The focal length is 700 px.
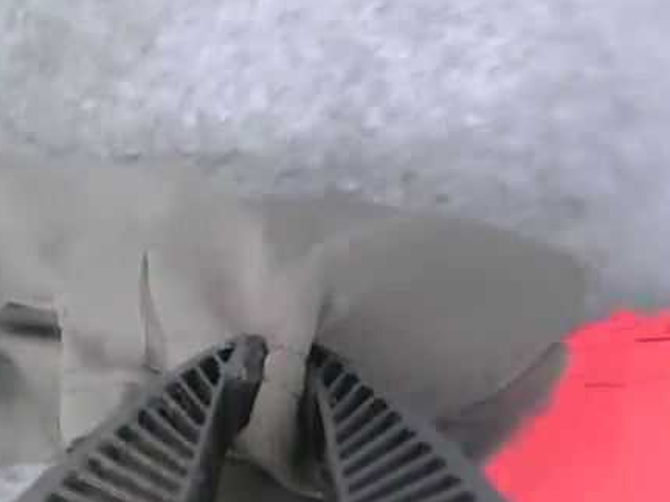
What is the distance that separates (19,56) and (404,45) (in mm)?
167

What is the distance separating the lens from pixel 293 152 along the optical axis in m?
0.310

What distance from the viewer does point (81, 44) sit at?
0.977 ft

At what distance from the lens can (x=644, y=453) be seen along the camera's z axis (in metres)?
0.277

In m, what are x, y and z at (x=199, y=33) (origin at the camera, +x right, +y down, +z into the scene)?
(-0.060, -0.096, 0.306)

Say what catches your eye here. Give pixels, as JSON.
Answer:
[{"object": "olive shirt", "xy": [50, 292]}]

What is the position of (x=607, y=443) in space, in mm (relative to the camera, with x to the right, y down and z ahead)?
(106, 75, 275)

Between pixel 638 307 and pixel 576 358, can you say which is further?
pixel 638 307

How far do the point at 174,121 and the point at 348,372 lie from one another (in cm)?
23.6

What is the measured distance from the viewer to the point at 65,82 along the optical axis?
29.6cm

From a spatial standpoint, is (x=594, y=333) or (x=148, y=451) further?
(x=594, y=333)

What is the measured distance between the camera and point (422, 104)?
32.1 centimetres

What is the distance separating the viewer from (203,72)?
1.003 feet

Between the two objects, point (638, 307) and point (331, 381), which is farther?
point (638, 307)

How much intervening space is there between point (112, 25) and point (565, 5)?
209 mm

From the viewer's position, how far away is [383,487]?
70mm

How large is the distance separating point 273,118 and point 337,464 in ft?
0.820

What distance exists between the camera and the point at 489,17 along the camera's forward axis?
0.328 m
